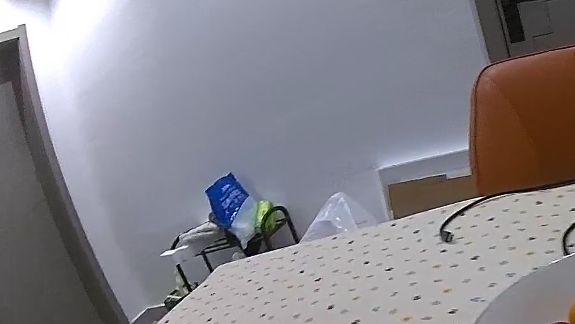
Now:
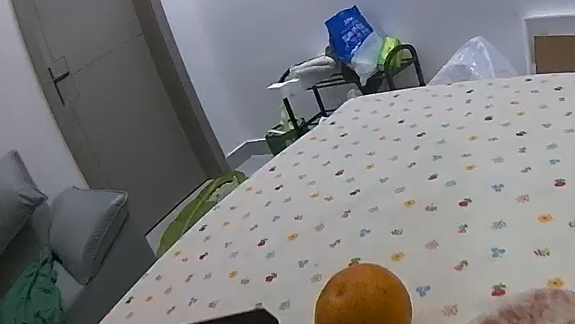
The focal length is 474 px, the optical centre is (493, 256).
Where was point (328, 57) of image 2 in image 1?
[212, 224]
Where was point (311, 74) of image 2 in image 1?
[198, 240]
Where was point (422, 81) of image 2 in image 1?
[294, 239]
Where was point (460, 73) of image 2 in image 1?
[326, 228]
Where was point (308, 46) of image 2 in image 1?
[193, 213]
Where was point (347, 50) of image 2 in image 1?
[227, 216]
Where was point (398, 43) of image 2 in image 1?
[271, 206]
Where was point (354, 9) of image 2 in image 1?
[230, 176]
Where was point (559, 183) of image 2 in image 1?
[330, 307]
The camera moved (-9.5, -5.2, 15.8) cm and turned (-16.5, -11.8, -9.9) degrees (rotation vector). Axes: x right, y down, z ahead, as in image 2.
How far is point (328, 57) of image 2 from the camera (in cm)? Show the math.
Same point in image 1: (212, 224)
Lens distortion: too large to triangulate
Estimated depth ≈ 172.5 cm
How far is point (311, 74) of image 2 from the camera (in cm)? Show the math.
Same point in image 1: (198, 240)
Lens distortion: too large to triangulate
Estimated depth ≈ 175.3 cm
